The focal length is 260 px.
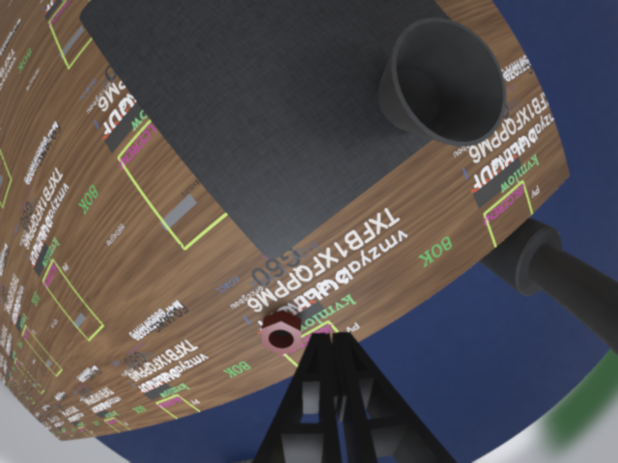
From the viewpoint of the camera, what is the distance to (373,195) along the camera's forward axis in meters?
0.221

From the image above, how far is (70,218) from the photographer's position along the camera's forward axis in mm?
220

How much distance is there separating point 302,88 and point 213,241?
155 millimetres

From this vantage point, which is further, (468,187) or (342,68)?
(468,187)

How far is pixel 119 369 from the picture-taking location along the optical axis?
29.0 cm

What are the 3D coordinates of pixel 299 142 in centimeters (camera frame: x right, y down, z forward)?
(-0.7, -7.3, 20.7)

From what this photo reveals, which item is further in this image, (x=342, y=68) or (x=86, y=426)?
(x=86, y=426)

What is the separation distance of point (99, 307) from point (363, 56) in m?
0.403

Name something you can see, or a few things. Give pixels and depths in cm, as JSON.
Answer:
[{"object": "nut", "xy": [278, 340], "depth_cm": 25.4}, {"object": "cup", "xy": [443, 84], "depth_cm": 17.7}]

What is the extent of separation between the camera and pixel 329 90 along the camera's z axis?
0.636ft

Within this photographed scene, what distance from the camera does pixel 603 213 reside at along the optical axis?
1152mm

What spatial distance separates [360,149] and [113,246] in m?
0.268

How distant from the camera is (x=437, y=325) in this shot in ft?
4.388

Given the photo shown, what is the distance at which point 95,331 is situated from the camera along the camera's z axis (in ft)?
0.880

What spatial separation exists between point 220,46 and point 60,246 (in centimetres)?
30.2

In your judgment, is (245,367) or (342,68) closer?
(342,68)

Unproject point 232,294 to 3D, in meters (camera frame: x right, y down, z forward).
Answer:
(-0.075, 0.062, 0.248)

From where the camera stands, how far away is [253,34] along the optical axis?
6.96 inches
